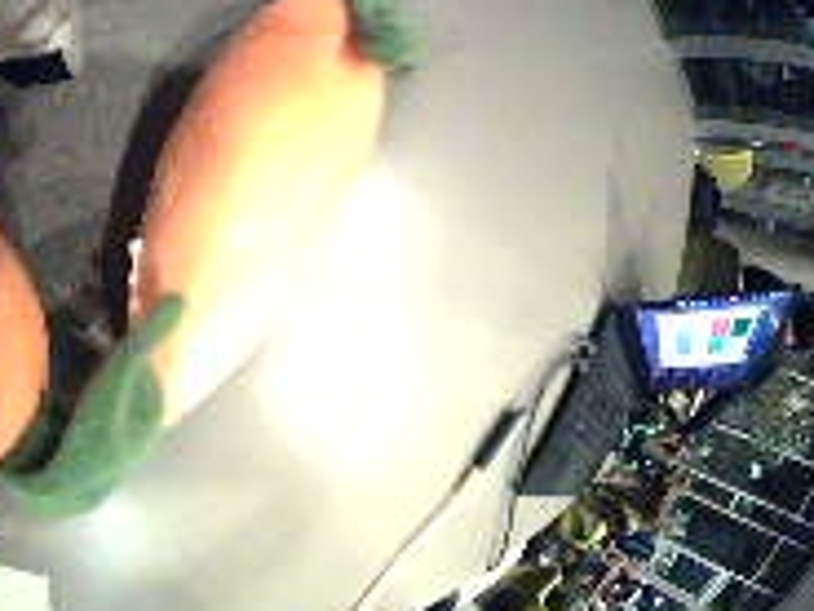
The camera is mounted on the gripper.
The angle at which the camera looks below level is 51°.
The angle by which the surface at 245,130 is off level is 22°.
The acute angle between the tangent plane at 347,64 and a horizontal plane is 7°.
